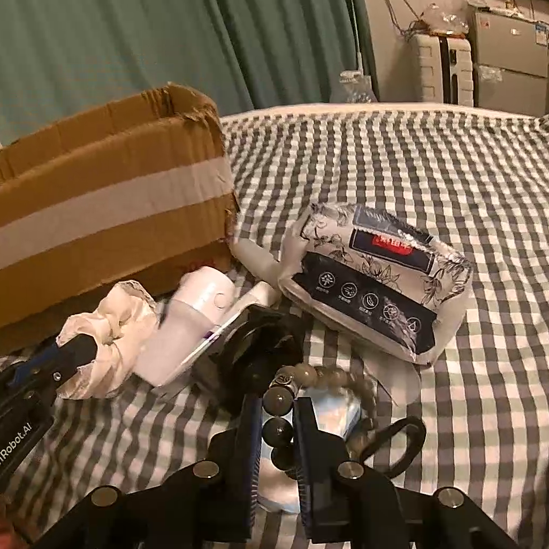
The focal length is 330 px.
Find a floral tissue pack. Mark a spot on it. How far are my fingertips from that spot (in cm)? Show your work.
Where the fingertips would meet: at (279, 410), depth ≈ 12.9 cm
Floral tissue pack: at (378, 282), depth ≈ 19.6 cm
Forward = object depth - fingertip depth = 19.6 - 12.9 = 6.7 cm
Right of the fingertips ≈ 6.1 cm
Down from the fingertips ≈ -5.9 cm
Distance = √(forward² + right² + down²) = √(6.7² + 6.1² + (-5.9)²) = 10.8 cm
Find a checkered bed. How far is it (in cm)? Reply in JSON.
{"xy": [517, 310], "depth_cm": 19.2}
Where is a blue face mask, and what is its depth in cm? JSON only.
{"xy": [338, 414], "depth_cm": 16.4}
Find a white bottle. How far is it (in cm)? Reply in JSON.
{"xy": [197, 330], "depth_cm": 22.8}
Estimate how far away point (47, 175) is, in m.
0.155
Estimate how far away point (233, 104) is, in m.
1.779
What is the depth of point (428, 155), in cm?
31.1
